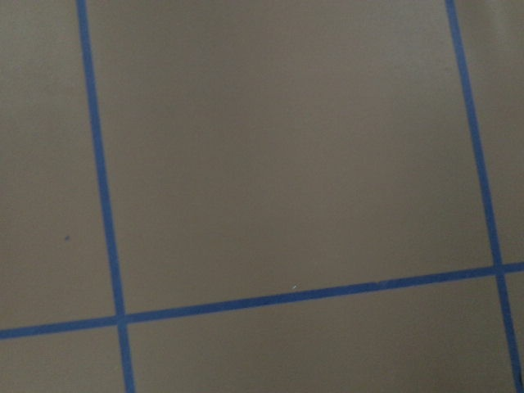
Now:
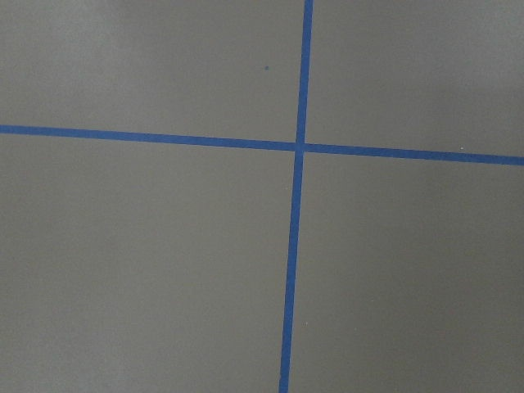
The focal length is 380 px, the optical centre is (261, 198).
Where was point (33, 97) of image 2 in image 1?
out of view
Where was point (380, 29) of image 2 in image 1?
[186, 171]
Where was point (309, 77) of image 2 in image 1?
[117, 240]
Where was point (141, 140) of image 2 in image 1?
out of view
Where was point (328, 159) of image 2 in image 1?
[154, 326]
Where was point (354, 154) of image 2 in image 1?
[182, 315]
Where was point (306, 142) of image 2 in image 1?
[127, 312]
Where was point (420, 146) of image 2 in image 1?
[250, 293]
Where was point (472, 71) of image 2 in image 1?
[292, 201]
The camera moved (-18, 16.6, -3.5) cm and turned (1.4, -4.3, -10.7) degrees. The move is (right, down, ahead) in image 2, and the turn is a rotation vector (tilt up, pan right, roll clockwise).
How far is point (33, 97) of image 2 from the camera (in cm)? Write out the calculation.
Same point in image 1: out of view, so can't triangulate
Depth ≈ 44.1 cm
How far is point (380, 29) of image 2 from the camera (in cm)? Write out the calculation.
Same point in image 1: (186, 171)
Lens distortion: small
Corrected for the turn = (186, 171) rotated by (-1.4, 4.3, 10.7) degrees = (221, 170)
Shift in x = 221 − 380 = -159 px
Pixels from centre = 221 − 261 = -40 px
Depth = (focal length × move right − pixels from centre × move ahead) / shift = (380 × (-18) − (-40) × (-3.5)) / (-159) = (-6840 − 140) / (-159) = -6980 / (-159) = 43.9 cm
